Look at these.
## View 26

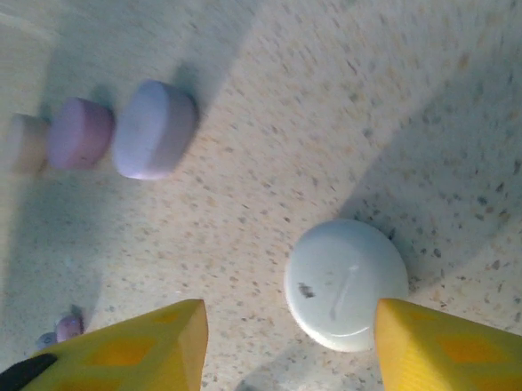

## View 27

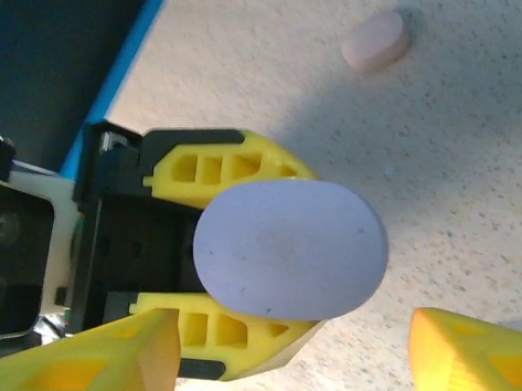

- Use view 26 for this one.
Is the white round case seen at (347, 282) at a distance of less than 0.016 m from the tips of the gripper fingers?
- No
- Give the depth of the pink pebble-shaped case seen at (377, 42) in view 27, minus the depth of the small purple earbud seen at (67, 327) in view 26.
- 0.115 m
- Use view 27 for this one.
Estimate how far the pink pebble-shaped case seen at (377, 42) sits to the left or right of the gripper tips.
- Right: 0.074 m
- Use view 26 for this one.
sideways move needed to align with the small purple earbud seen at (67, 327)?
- Left: 0.166 m
